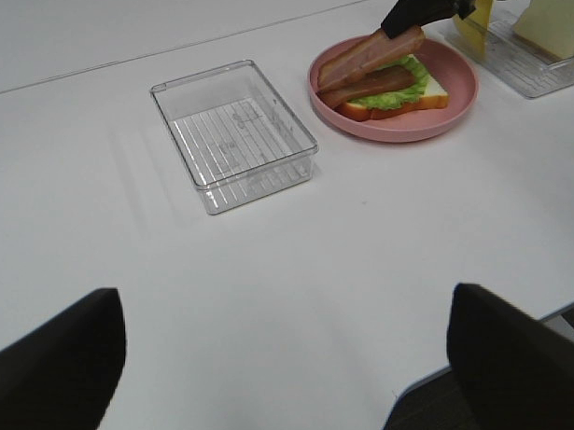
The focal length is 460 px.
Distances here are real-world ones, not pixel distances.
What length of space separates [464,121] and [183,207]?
1.146 feet

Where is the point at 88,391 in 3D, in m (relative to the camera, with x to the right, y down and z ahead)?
(-0.043, 0.038, 0.101)

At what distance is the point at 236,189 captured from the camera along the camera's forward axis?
46.9 centimetres

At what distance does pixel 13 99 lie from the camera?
0.624 metres

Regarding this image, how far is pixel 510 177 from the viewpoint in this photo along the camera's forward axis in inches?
19.54

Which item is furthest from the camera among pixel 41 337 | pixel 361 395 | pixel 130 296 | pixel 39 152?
pixel 39 152

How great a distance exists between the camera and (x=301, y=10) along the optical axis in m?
0.755

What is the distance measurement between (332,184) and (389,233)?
8.6 cm

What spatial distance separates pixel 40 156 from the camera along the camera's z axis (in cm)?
54.7

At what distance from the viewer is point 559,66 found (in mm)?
548

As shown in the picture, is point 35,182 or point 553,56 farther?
point 553,56

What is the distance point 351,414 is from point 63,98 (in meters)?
0.537

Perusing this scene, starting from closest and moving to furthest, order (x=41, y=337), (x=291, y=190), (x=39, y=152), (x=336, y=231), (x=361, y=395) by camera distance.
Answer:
1. (x=41, y=337)
2. (x=361, y=395)
3. (x=336, y=231)
4. (x=291, y=190)
5. (x=39, y=152)

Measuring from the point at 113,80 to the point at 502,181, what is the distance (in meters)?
0.520

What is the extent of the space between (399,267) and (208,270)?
0.582 feet

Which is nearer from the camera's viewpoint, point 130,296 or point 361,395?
point 361,395

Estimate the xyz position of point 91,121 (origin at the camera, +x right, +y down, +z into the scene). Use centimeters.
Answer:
(-24.9, -11.9, 58.7)

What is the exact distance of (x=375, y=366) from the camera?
1.216 ft

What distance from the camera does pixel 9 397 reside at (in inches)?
2.90

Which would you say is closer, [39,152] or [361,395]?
[361,395]

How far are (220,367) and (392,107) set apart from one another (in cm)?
35.1

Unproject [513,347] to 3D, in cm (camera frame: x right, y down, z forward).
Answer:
(4.5, 2.6, 9.3)

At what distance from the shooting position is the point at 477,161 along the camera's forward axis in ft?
1.686
